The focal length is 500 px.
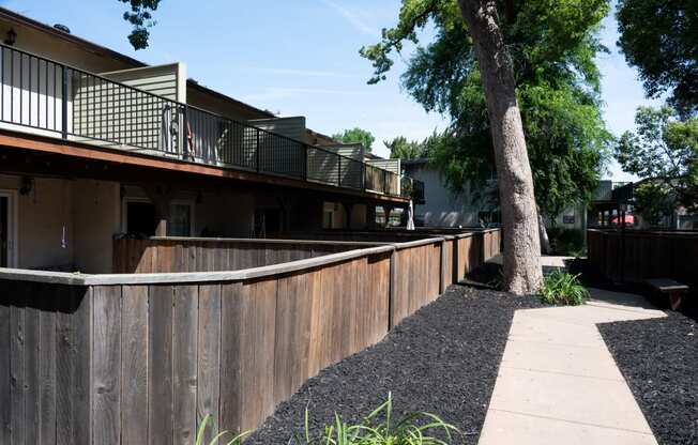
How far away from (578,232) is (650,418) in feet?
92.0

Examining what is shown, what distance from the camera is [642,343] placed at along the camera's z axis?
6.13m

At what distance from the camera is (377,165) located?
25531 mm

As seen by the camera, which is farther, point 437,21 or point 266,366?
point 437,21

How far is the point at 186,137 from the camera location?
10.1 m

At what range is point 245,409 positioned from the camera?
313 cm

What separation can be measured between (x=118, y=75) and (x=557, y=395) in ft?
34.6

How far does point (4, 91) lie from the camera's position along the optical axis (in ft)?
29.3

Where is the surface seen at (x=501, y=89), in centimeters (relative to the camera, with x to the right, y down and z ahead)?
(299, -262, 979)

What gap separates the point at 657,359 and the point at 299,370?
4.05 m

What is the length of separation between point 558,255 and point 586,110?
24.5 feet

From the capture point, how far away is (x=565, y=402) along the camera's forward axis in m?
4.21

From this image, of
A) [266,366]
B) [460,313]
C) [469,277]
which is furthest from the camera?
[469,277]

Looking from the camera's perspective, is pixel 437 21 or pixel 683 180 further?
pixel 683 180

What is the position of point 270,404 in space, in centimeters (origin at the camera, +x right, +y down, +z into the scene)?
(-54, 126, 345)

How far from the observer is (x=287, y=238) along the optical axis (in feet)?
38.9

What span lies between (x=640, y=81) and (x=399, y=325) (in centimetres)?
1199

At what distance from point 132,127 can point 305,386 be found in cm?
812

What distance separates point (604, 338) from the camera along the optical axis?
21.4ft

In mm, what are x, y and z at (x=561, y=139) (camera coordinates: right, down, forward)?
(8552, -3339, 20078)

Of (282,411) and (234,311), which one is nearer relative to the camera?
(234,311)

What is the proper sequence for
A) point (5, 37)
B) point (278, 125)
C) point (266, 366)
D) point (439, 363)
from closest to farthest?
point (266, 366), point (439, 363), point (5, 37), point (278, 125)

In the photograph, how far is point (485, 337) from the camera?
249 inches
